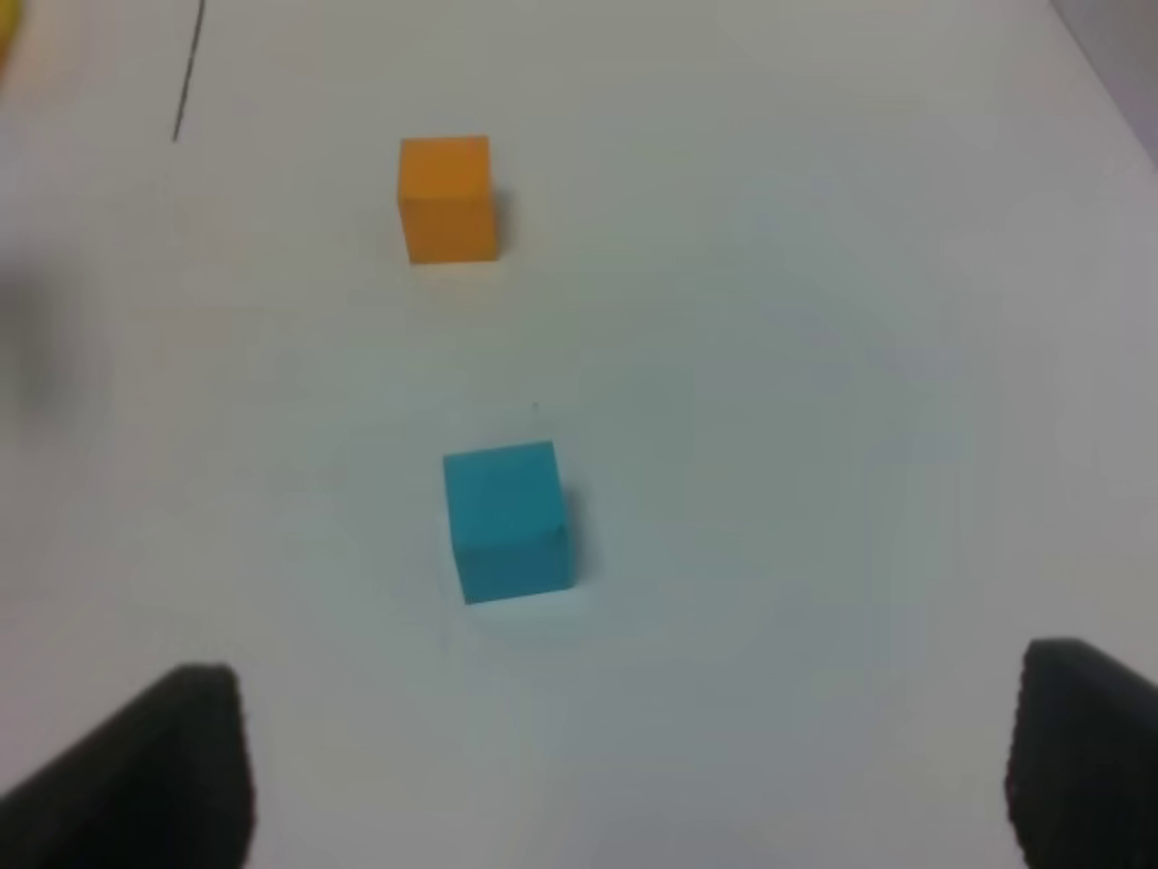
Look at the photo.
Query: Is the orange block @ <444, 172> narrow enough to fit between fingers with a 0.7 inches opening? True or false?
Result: False.
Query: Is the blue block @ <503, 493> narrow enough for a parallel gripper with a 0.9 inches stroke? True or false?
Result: False.
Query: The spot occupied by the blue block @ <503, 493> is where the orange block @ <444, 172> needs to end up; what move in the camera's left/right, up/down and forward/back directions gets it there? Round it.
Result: Right by 1 inch, down by 5 inches, back by 5 inches.
